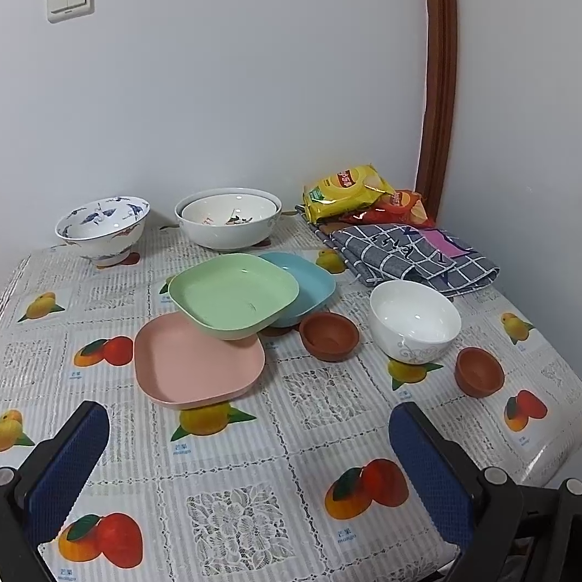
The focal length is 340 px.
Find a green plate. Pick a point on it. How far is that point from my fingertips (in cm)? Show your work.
Where the fingertips would meet: pixel (249, 397), depth ≈ 13.1 cm
Green plate: pixel (235, 295), depth ≈ 43.4 cm
Forward = object depth - fingertip depth = 43.4 - 13.1 = 30.3 cm
Right of the fingertips ≈ -1.9 cm
Down from the fingertips ≈ -5.2 cm
Distance = √(forward² + right² + down²) = √(30.3² + (-1.9)² + (-5.2)²) = 30.8 cm
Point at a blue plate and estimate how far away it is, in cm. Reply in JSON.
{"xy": [316, 283], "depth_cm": 48.7}
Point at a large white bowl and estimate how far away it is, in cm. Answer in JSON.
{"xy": [414, 322], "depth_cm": 41.2}
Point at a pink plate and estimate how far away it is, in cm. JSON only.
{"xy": [183, 367], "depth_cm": 38.1}
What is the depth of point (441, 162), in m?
0.691
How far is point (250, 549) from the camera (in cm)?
22.6
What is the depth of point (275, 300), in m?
0.414
